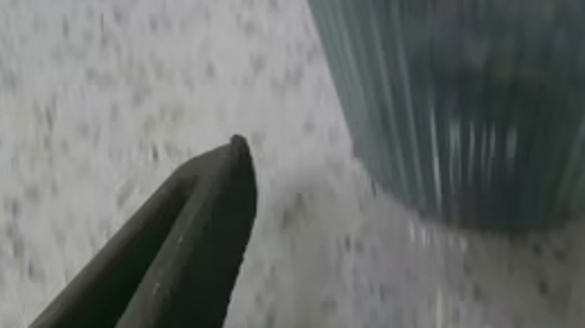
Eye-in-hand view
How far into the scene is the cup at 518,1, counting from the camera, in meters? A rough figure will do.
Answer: around 0.09 m
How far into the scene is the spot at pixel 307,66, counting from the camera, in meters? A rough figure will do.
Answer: around 0.19 m
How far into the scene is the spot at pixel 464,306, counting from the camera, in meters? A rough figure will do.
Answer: around 0.14 m
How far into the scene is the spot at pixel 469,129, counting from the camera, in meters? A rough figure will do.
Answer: around 0.12 m
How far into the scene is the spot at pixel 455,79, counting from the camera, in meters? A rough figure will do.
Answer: around 0.11 m
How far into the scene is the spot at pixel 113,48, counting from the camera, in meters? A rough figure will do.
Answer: around 0.20 m
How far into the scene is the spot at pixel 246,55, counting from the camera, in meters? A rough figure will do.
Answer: around 0.19 m
